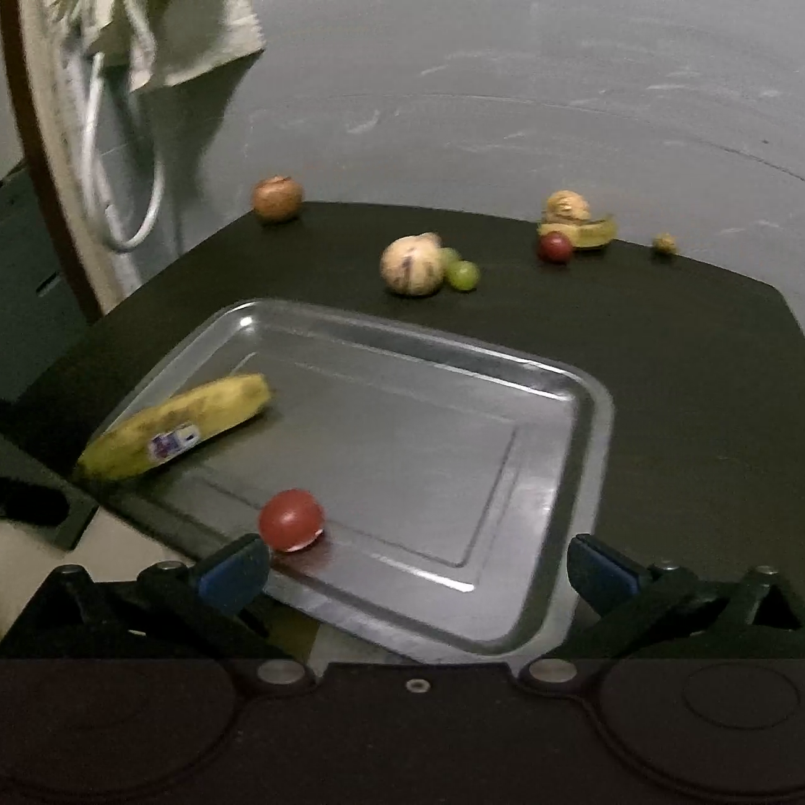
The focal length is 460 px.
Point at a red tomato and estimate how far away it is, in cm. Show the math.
Position in the image: (290, 519)
Endpoints: (273, 496), (308, 547)
Apparent span = √((308 − 273)² + (547 − 496)²) = 62 px
Actual span ≈ 3.3 cm
Distance from the camera = focal length × actual span / apparent span = 460 × 3.3 / 62 = 24.5 cm
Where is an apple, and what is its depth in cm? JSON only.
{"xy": [276, 197], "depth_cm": 53.6}
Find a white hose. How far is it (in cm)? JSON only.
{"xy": [158, 190], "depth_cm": 61.3}
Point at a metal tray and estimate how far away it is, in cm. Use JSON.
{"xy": [568, 433], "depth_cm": 29.9}
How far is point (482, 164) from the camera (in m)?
0.517
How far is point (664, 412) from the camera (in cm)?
31.3
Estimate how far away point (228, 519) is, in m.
0.257
